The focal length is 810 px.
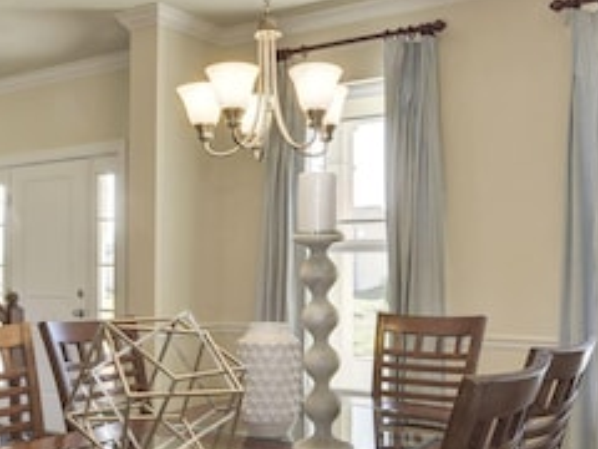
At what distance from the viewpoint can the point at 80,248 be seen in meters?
5.71

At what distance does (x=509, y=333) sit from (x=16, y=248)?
154 inches

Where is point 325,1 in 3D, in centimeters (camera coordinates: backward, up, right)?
(-444, 119, 14)

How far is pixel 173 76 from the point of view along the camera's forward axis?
4.61 m

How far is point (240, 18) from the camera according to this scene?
4.70 m

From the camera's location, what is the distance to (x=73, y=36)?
202 inches

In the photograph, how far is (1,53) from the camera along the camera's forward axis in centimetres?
552

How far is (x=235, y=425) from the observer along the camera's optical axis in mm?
2179

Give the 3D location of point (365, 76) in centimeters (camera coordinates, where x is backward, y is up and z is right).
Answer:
(-438, 78, 35)

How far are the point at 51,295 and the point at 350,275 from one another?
2.54 m

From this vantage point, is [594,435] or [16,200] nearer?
[594,435]

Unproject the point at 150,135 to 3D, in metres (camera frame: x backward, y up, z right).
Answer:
(-4.52, 0.48, -0.82)

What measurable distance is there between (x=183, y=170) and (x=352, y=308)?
1.25m

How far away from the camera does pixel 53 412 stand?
430 centimetres

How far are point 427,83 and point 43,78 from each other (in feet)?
10.4

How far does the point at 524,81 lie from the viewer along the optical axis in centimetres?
390

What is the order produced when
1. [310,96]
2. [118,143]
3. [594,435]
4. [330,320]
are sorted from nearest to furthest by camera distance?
[330,320], [310,96], [594,435], [118,143]

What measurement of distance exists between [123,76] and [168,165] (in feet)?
4.37

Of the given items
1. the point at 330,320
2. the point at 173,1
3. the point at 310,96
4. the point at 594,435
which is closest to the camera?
the point at 330,320

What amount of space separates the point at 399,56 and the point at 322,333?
246cm

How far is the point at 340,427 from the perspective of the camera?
2254mm

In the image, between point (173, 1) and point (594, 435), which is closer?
point (594, 435)

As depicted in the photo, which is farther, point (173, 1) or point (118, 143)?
point (118, 143)
